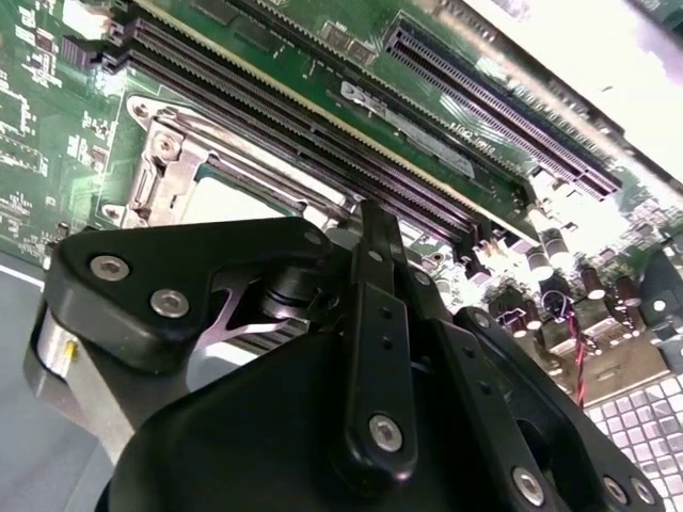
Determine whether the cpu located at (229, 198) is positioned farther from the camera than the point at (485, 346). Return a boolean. True
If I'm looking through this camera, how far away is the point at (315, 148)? 14.6 cm.
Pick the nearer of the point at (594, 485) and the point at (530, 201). The point at (594, 485).
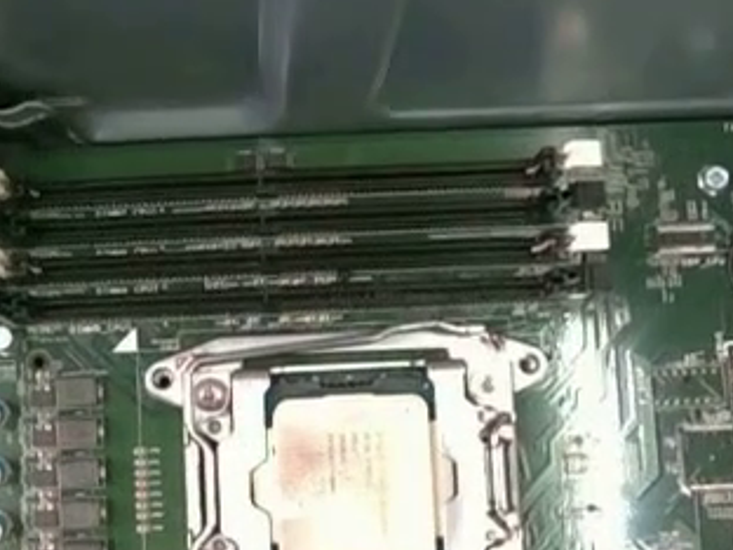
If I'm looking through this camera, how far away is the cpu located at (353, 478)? 22.9 cm.
